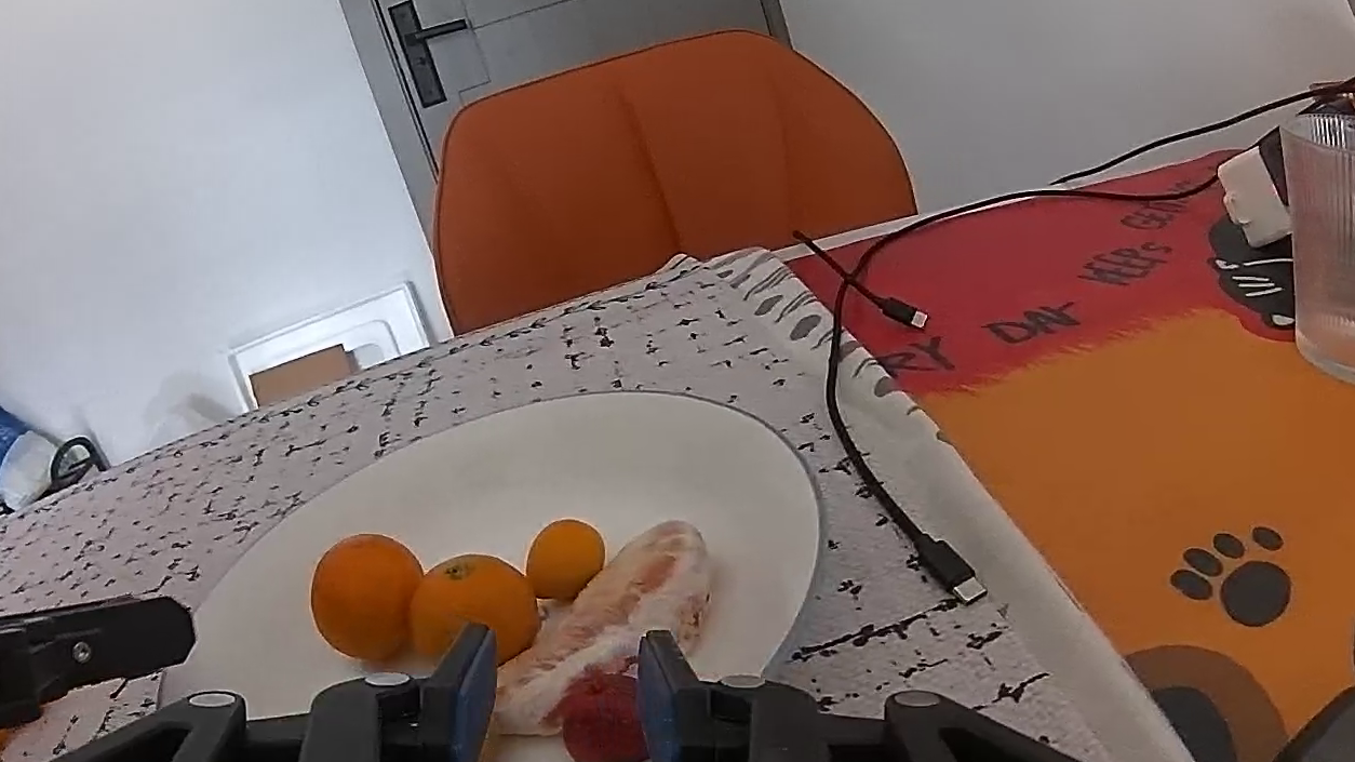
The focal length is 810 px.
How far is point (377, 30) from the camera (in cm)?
148.6
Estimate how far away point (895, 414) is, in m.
0.279
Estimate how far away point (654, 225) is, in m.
0.789
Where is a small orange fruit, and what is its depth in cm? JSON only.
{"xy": [363, 585], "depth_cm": 24.0}
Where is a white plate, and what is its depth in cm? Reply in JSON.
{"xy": [621, 463], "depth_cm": 28.7}
